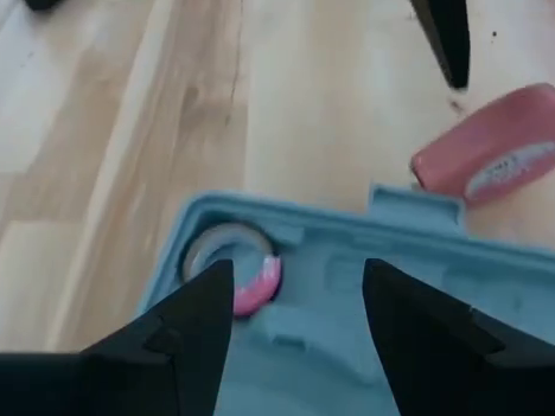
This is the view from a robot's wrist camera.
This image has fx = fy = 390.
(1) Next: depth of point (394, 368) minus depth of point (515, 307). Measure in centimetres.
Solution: -7.1
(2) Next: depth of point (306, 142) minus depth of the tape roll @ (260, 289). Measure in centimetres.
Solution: 6.8
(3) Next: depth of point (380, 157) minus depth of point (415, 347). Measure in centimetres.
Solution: 14.1
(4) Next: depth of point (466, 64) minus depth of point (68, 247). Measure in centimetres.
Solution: -6.5
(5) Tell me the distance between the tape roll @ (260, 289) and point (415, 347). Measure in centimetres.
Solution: 8.8
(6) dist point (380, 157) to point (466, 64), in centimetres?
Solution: 9.1
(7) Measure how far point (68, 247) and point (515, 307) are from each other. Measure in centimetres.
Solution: 20.9
